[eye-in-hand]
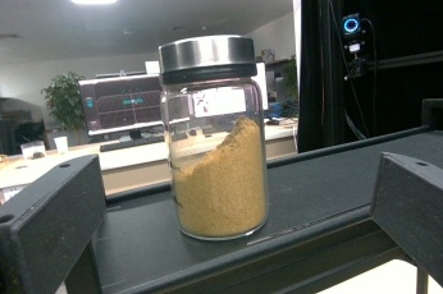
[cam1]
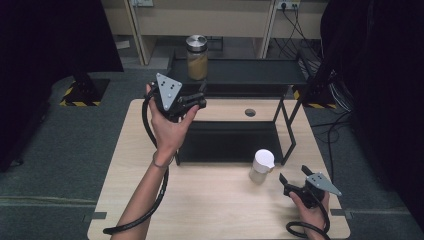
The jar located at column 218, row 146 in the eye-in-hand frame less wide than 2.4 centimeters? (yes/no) No
